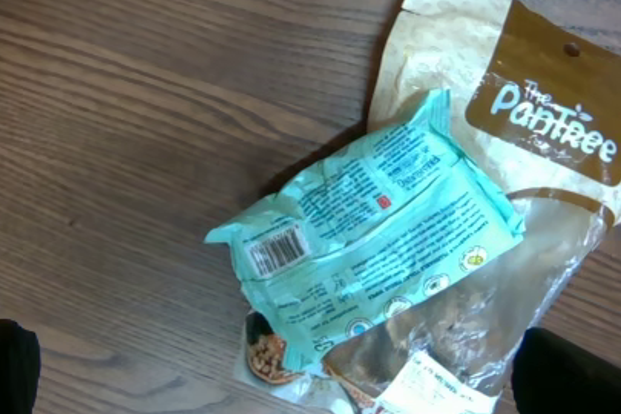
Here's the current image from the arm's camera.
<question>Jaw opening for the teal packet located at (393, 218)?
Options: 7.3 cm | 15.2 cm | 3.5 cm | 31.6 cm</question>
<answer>7.3 cm</answer>
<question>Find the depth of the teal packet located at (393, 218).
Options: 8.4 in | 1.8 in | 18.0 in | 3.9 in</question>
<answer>8.4 in</answer>
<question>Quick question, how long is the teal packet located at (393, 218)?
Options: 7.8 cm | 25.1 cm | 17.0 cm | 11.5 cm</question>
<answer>11.5 cm</answer>
